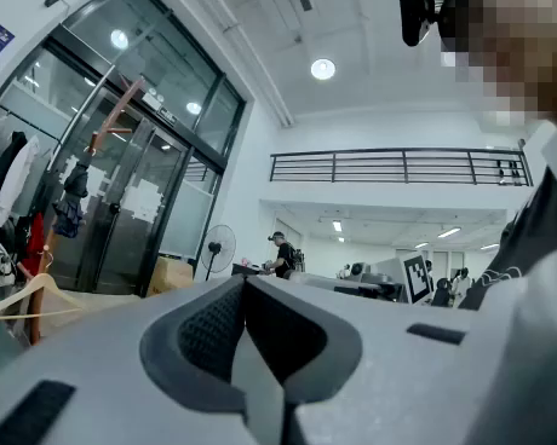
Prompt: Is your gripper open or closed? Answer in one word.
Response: Closed

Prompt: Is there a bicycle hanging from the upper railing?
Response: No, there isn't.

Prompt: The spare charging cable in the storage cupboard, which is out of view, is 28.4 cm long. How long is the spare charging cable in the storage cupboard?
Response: 28.4 cm

Prompt: how far between the spot at pixel x=403, y=238 and the stand at x=110, y=120
Report lengths in m.
Response: Around 7.79 meters.

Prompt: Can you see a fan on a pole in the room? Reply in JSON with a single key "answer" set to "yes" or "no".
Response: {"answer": "yes"}

Prompt: Range to the stand at x=110, y=120 (m)?
Response: 0.40 meters or so.

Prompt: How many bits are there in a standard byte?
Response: Eight bits

Prompt: What's the distance from my viewpoint to the spot at pixel x=133, y=169 (m)?
Response: Approximately 1.73 meters.

